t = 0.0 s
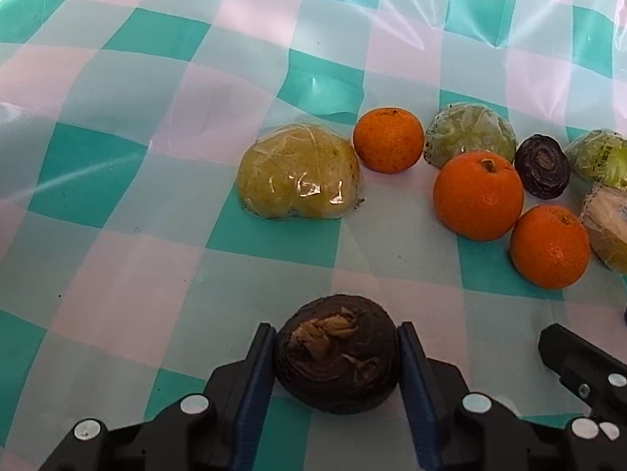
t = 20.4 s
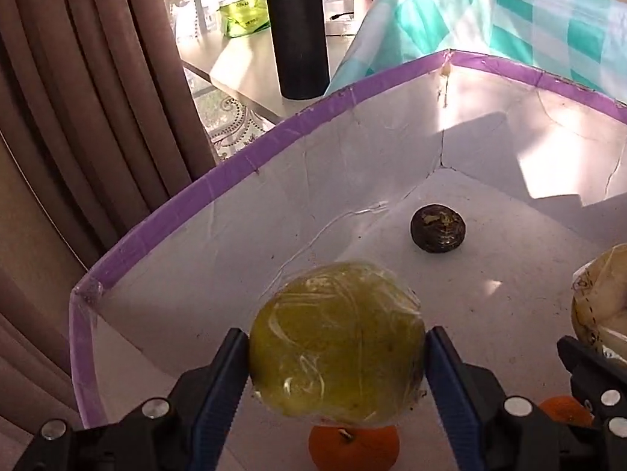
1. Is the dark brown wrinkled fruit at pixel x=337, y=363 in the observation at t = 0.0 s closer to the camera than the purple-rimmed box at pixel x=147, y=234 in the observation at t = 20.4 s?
yes
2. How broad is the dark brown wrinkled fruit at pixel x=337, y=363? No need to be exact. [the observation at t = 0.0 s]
0.04 m
